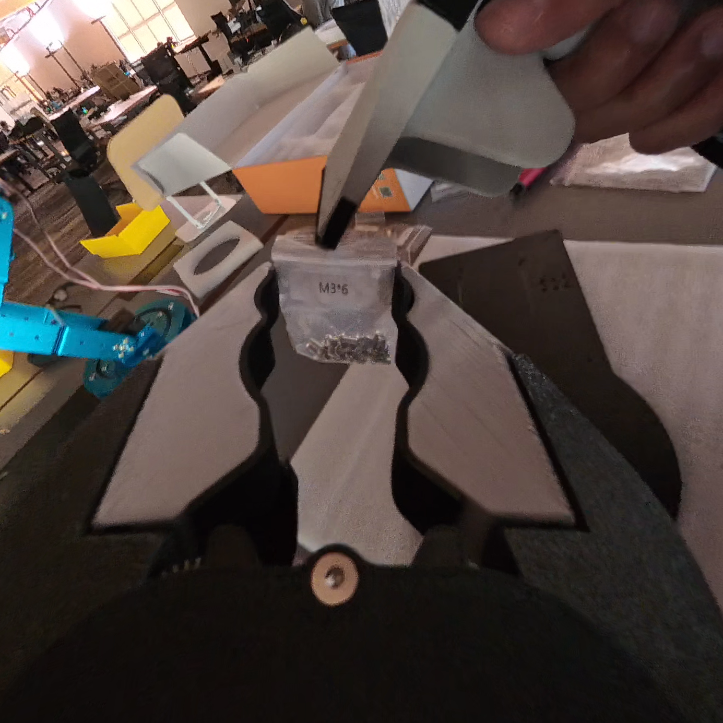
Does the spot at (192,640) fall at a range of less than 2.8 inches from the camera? yes
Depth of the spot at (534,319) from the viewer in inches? 13.1 inches
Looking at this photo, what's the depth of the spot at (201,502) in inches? 2.6 inches
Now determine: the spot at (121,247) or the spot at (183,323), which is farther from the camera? the spot at (121,247)
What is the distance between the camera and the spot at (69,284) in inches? 59.0 inches
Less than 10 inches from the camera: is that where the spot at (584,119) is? yes
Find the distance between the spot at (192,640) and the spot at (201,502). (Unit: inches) 0.8 inches
